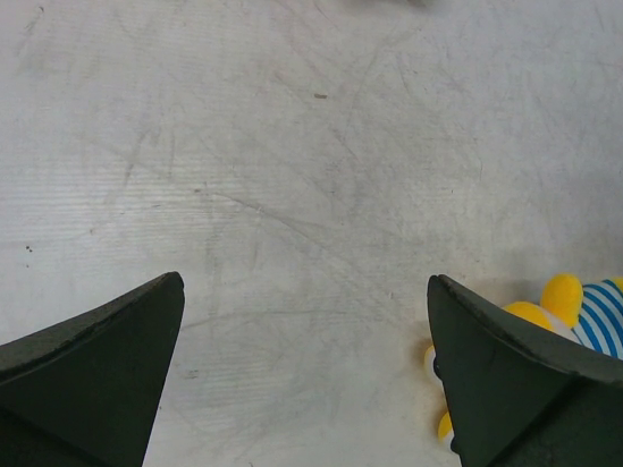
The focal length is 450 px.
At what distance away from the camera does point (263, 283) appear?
13.13 inches

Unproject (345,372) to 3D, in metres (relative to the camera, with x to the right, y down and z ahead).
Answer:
(0.027, 0.108, 0.347)

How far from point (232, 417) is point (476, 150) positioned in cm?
29.9

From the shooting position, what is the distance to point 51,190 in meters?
0.297

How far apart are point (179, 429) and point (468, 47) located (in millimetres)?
394

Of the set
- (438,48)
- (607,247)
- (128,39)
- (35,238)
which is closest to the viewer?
(35,238)

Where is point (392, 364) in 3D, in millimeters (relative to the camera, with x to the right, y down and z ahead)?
(65, 106, 359)

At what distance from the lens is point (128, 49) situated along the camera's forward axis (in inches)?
12.43

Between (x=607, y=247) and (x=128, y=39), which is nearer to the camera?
(x=128, y=39)

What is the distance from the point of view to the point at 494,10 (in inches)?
16.07

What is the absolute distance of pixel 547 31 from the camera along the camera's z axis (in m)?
0.425

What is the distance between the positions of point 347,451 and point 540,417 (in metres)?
0.306

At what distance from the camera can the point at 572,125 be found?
0.427m

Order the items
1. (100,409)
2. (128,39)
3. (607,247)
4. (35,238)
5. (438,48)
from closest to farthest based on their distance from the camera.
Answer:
1. (100,409)
2. (35,238)
3. (128,39)
4. (438,48)
5. (607,247)

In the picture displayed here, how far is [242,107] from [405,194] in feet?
0.489

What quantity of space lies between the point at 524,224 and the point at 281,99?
9.70 inches

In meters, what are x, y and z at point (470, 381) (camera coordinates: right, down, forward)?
(0.038, 0.036, 0.106)

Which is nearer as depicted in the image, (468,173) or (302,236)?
(302,236)

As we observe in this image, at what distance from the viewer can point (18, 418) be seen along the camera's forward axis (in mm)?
71

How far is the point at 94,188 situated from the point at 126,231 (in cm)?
3.6

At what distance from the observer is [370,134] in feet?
1.198

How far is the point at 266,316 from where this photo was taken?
1.092 ft

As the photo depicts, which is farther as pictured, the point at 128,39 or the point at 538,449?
the point at 128,39
